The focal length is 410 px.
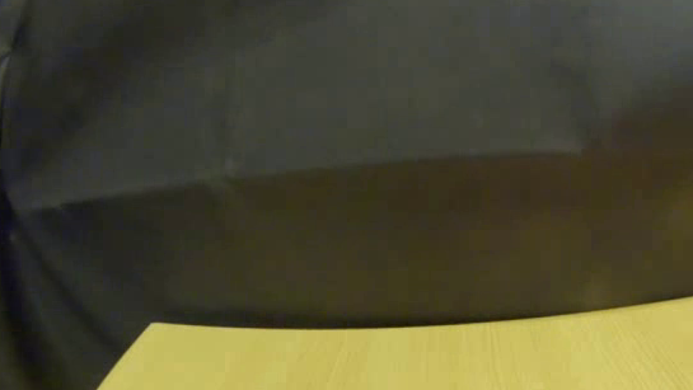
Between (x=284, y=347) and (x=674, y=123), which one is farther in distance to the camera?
(x=284, y=347)

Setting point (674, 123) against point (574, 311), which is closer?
point (674, 123)

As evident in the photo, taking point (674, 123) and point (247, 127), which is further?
point (247, 127)

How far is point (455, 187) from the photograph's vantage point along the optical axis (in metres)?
0.329

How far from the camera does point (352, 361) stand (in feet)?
1.129

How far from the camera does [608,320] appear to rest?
0.981 ft

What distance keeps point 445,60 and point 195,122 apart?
25.8 centimetres

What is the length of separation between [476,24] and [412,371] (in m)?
0.333

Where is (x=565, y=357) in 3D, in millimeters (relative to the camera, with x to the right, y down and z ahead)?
(171, 156, 276)

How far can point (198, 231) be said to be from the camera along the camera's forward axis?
1.421 ft

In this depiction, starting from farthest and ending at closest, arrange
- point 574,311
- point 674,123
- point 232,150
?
point 232,150 > point 574,311 > point 674,123

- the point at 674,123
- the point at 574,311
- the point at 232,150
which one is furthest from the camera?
the point at 232,150

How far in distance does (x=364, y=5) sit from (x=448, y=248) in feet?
0.838

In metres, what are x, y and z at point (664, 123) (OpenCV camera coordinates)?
(0.249, -0.075, 0.252)

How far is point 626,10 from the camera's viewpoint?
23.8 centimetres

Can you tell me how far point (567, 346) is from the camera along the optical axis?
0.288 m

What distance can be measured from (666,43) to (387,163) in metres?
0.261

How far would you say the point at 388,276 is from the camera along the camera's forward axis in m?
0.375

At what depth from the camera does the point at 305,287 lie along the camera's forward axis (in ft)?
1.339

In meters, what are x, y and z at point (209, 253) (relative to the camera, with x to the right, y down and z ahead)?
(-0.159, 0.066, 0.437)

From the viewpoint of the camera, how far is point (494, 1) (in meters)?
0.289

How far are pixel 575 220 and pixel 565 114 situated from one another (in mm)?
105

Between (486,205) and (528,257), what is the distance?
6.8 cm
